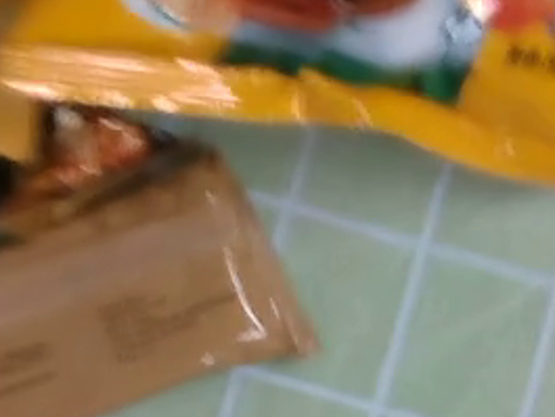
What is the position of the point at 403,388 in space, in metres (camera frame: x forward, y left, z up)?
(0.349, -0.035, -0.050)

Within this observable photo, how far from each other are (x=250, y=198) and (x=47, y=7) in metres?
0.08

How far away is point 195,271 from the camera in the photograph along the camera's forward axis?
33.6 cm

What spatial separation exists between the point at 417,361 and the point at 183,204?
0.258 feet

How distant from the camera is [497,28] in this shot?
335 millimetres

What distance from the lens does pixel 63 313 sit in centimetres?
32.8

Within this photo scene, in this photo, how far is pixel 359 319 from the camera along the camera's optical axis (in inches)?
13.85

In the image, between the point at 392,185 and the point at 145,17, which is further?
the point at 392,185

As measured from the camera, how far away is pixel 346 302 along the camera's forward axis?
1.157 ft

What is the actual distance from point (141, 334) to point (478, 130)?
0.339 ft

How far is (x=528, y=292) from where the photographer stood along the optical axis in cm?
35.9

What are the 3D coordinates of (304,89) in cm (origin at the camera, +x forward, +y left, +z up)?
(31.7, -0.7, 2.9)

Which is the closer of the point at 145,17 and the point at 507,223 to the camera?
the point at 145,17

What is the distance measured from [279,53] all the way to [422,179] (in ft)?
0.23

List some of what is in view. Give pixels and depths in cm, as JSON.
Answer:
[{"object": "brown bar", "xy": [45, 330], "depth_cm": 32.6}]

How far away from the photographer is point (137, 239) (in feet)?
1.10

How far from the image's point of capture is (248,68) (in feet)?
1.02
